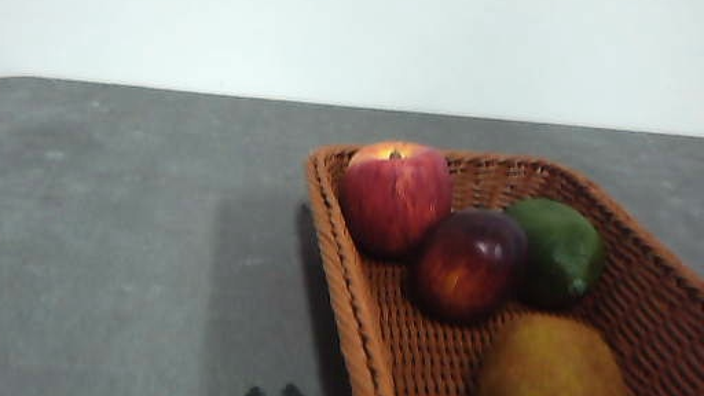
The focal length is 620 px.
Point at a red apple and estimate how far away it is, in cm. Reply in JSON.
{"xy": [395, 193], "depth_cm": 37.1}
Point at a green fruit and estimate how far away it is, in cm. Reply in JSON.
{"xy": [556, 248], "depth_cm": 35.1}
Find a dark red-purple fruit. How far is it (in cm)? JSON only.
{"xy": [469, 261], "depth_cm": 32.8}
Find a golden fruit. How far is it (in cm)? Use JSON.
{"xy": [552, 385], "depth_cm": 25.3}
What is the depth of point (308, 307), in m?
0.373
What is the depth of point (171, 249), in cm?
41.5
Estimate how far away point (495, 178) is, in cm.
44.6
